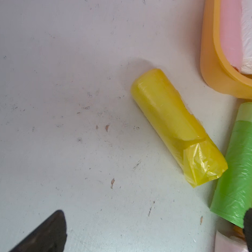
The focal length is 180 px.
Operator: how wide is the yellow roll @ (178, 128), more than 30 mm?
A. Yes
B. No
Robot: A
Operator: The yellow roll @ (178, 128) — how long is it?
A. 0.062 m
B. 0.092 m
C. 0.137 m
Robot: C
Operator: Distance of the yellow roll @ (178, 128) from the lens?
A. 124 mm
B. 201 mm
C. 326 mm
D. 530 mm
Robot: B
